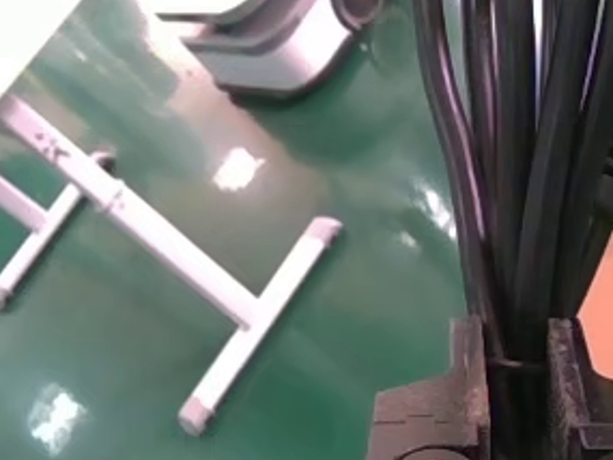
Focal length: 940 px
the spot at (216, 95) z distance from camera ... 2.53 meters.
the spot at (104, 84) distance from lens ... 2.93 meters.
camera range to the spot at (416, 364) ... 1.59 meters.
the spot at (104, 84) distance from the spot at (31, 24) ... 1.52 meters.
